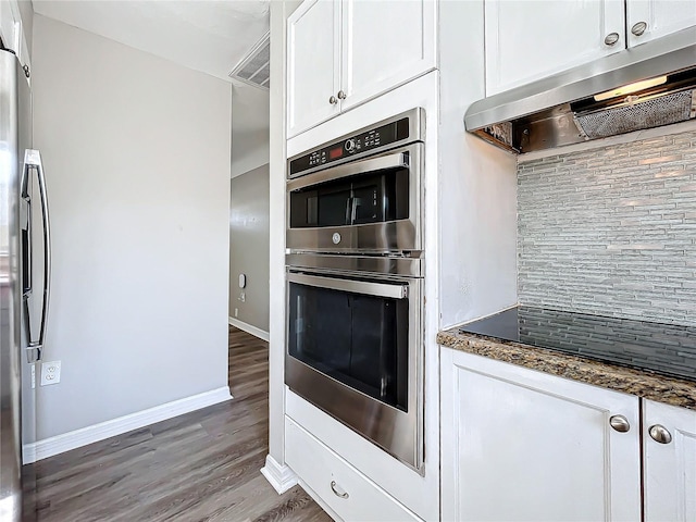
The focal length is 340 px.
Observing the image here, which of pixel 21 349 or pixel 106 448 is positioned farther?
pixel 106 448

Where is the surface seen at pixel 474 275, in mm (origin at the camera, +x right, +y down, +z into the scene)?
(452, 52, 1211)

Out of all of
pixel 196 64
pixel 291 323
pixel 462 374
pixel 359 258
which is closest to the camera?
pixel 462 374

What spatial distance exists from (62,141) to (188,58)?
1.01m

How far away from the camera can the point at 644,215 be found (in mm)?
1182

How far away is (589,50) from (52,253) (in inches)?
108

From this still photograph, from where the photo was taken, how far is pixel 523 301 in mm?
1490

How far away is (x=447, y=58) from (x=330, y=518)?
6.22 ft

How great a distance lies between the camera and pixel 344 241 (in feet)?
4.25

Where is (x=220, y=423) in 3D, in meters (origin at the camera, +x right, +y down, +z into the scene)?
(-0.90, 1.14, 2.38)

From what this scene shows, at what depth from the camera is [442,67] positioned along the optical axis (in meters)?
1.05

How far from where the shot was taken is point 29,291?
1252 mm

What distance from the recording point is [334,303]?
4.47ft

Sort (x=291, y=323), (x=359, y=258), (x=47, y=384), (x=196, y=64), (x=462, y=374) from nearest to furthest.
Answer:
(x=462, y=374) < (x=359, y=258) < (x=291, y=323) < (x=47, y=384) < (x=196, y=64)

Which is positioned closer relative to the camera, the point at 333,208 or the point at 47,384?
the point at 333,208

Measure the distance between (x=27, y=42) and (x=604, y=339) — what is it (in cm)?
289

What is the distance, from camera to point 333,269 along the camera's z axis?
1.35 meters

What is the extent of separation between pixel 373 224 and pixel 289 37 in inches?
44.1

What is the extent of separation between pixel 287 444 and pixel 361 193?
1278 mm

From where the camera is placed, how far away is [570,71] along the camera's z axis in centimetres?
97

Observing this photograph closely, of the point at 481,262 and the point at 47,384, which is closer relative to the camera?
the point at 481,262

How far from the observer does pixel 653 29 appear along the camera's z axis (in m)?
0.91

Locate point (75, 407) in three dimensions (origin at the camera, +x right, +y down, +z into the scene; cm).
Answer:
(-170, 92, 212)
